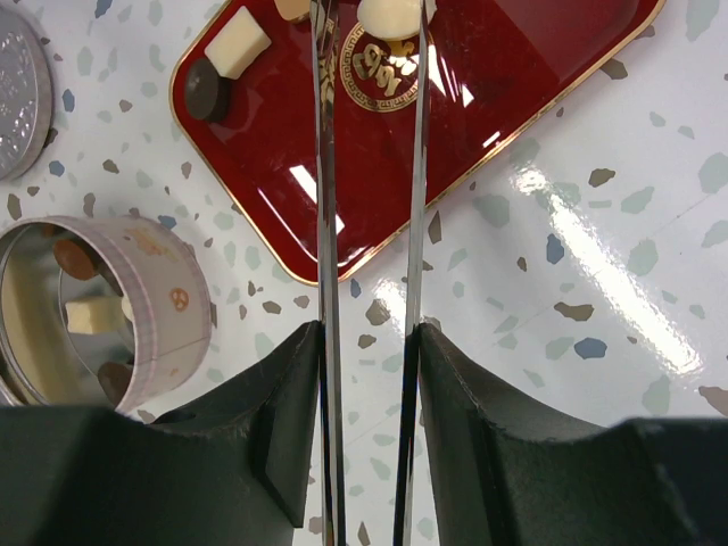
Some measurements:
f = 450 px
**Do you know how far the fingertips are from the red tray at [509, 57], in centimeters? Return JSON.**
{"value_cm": 17}

